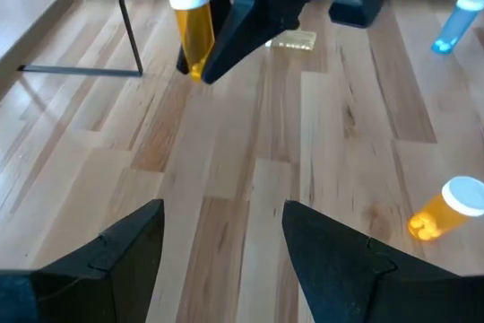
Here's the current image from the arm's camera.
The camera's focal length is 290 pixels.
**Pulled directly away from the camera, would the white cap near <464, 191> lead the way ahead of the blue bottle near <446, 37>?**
no

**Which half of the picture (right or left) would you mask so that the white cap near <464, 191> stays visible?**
left

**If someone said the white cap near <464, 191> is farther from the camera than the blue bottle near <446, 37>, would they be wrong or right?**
wrong

